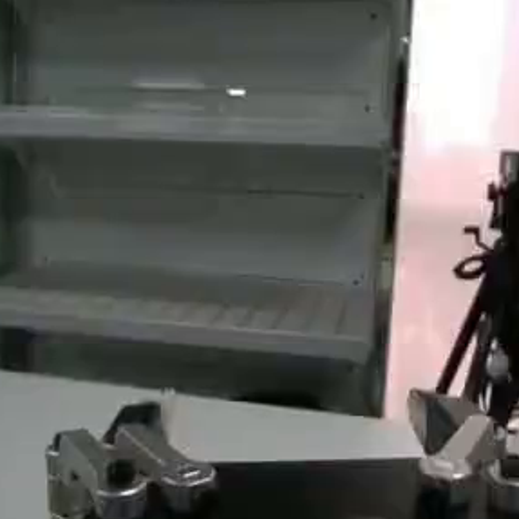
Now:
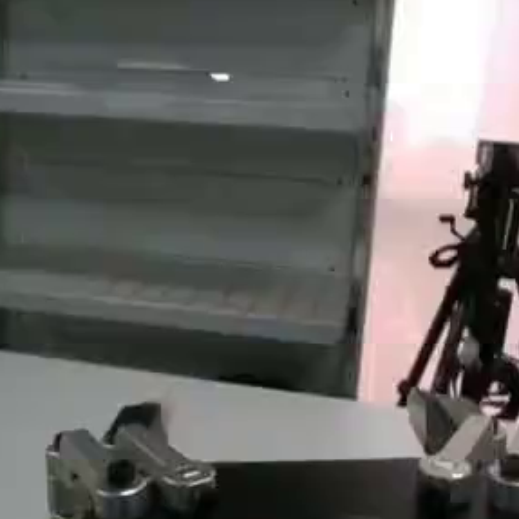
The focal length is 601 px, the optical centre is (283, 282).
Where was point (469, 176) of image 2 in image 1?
[493, 187]
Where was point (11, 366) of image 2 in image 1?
[44, 388]
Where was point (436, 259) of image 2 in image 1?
[461, 270]
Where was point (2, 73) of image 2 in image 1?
[27, 98]
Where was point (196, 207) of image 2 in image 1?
[218, 224]
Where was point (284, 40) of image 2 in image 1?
[303, 57]
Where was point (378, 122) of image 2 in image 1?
[400, 134]
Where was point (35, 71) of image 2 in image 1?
[58, 95]
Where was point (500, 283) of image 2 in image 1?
out of view
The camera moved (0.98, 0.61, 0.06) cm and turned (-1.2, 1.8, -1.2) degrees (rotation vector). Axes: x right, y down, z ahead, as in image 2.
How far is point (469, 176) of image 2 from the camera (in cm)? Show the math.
Same point in image 1: (493, 187)
Lens distortion: small
Without the rotation = (493, 187) rotated by (1.2, -1.8, 1.2) degrees = (475, 179)
Shift in x = 475 - 469 = 6 px, too small to triangulate
Depth by eye: about 113.3 cm
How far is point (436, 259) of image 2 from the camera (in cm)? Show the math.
Same point in image 1: (461, 270)
Lens distortion: small
Without the rotation = (461, 270) rotated by (1.2, -1.8, 1.2) degrees = (441, 261)
Shift in x = 441 - 436 = 5 px, too small to triangulate
Depth by eye: about 129.7 cm
